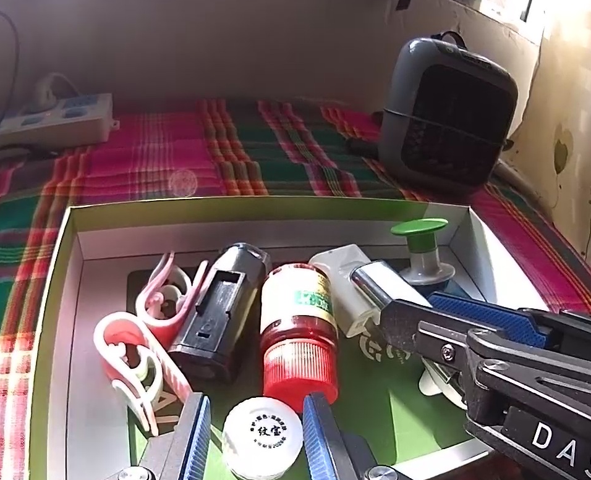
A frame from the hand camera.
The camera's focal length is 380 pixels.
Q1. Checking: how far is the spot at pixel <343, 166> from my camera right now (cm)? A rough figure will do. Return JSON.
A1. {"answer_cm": 33}

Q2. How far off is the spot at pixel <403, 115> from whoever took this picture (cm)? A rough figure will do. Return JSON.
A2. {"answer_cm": 29}

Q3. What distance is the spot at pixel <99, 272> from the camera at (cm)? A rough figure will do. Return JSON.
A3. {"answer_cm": 17}

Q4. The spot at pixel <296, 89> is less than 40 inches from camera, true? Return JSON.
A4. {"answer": true}

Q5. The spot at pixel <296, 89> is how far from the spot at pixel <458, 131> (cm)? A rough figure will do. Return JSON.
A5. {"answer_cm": 21}

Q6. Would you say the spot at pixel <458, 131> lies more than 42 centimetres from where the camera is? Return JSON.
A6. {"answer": false}

